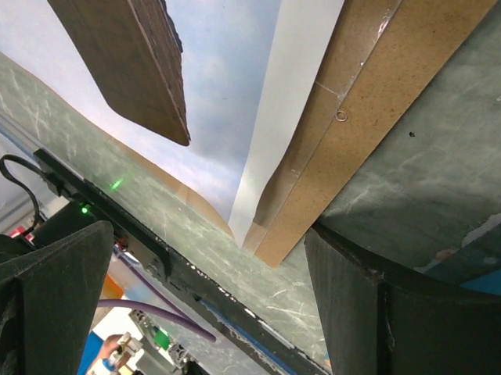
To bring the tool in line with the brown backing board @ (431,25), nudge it right.
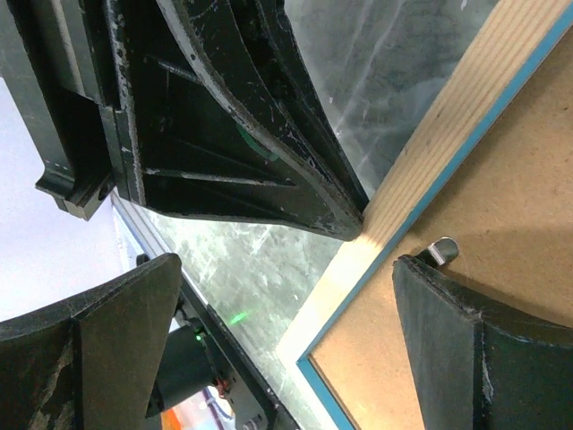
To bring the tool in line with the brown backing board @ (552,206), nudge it right.
